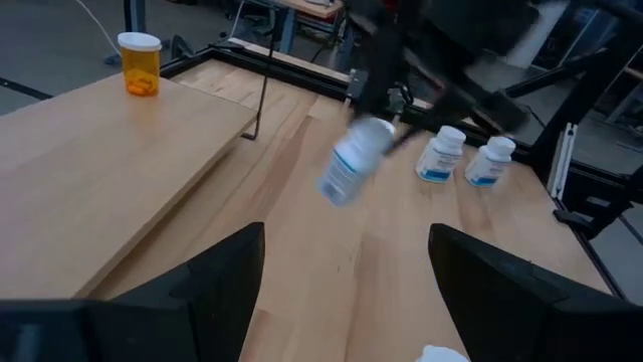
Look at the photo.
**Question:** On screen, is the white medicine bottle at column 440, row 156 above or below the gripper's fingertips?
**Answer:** In the camera image, the white medicine bottle at column 440, row 156 is above the gripper's fingertips.

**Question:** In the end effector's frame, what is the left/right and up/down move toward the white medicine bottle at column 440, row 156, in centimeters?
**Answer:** You'd move 16.6cm to the right and 7.4cm down.

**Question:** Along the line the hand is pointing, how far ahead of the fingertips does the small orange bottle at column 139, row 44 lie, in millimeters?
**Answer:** Something like 314mm.

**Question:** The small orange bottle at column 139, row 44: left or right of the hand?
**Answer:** Left, judging by the image.

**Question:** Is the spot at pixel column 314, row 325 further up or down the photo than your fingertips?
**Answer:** In the photo, the spot at pixel column 314, row 325 appears further down.

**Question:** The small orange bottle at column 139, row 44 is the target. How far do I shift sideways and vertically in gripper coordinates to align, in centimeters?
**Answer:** Go 22.8cm to the left and 8.0cm up.

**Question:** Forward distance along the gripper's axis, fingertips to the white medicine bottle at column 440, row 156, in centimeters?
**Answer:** Close to 38.5cm.

